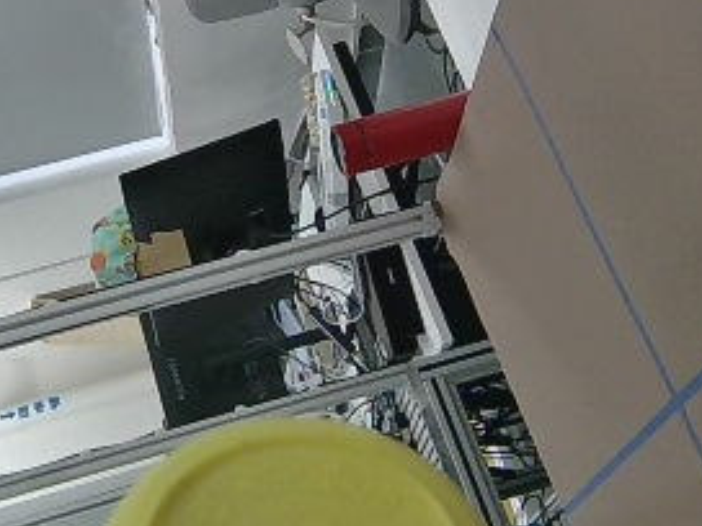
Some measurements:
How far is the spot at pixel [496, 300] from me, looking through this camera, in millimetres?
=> 1394 millimetres
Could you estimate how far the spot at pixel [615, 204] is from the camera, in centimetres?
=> 102.3 centimetres
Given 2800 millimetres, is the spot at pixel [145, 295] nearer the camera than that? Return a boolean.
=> true
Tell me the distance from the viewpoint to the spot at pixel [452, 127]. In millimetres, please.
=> 1403 millimetres
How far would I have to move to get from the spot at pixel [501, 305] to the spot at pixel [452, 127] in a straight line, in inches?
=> 8.4 inches
